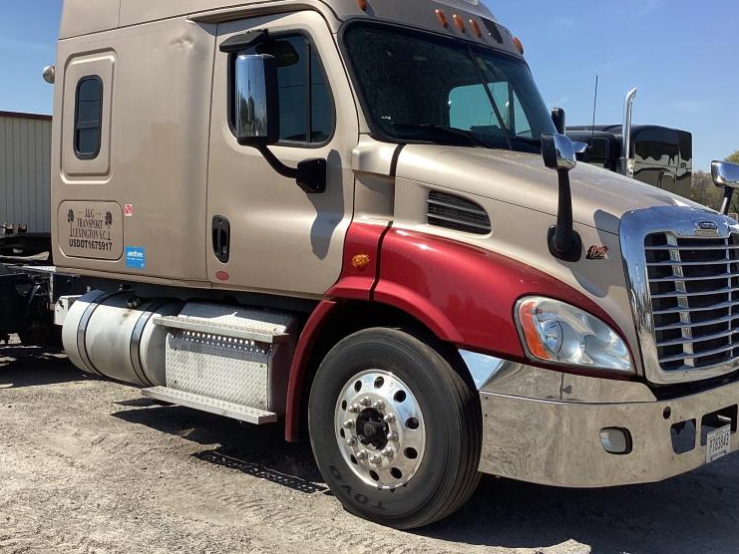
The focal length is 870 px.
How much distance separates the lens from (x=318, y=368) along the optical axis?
4.96 metres

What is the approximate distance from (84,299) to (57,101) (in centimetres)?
161

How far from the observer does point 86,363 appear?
6702 millimetres

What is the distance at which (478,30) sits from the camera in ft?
19.1

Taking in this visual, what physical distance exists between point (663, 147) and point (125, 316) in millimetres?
10962

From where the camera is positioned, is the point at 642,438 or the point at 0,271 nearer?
the point at 642,438

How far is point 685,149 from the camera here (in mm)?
15265

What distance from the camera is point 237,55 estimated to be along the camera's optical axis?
5369mm

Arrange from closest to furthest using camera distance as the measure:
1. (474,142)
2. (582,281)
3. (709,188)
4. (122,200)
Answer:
(582,281)
(474,142)
(122,200)
(709,188)

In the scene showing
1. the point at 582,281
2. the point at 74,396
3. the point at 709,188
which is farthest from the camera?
the point at 709,188

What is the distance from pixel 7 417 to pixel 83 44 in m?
2.95

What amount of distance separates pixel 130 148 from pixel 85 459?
2176 mm

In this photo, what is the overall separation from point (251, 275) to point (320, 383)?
937mm

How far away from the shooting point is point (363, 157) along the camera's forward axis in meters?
4.76

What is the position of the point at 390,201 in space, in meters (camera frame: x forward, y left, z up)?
(4.73, -0.11, 0.41)

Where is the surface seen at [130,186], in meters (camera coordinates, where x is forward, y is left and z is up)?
(6.15, 1.73, 0.65)

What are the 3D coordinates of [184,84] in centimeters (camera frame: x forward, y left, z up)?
(572, 124, 130)

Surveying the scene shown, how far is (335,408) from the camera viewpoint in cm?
478

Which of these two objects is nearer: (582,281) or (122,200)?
(582,281)

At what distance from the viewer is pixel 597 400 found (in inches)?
160

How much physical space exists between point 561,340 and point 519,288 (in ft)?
1.01

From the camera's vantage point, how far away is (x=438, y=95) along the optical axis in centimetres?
516
